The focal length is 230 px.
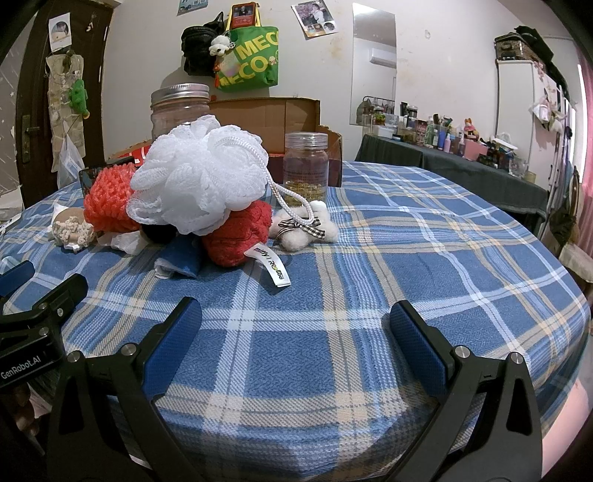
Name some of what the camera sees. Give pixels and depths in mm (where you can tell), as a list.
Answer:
- coral mesh pouf (108, 200)
- small jar (305, 167): 204 mm
- white label (272, 269): 127 mm
- folded blue cloth (182, 260): 133 mm
- checked bow (303, 228): 171 mm
- white mesh pouf (196, 174)

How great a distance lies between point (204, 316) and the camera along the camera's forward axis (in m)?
0.11

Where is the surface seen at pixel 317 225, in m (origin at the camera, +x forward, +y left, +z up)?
(0.171, -0.017, 0.008)

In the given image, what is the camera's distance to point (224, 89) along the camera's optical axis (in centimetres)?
100.6

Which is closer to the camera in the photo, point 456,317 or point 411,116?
point 456,317

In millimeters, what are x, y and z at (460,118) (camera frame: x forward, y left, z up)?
(1189, -1226, 874)

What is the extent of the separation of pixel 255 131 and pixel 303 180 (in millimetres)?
359

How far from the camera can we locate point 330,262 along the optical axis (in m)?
0.15

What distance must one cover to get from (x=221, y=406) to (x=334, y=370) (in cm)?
4.8

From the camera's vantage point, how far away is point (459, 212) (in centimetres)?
25.6

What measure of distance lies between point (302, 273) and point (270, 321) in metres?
0.04

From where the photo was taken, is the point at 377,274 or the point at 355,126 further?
the point at 355,126

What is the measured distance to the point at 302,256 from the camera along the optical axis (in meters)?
0.16

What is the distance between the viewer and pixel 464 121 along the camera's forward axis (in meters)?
1.20

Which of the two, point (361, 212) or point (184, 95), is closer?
point (184, 95)

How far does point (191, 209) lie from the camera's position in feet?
0.36

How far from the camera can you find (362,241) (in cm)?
17.8

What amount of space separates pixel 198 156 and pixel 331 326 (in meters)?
0.11
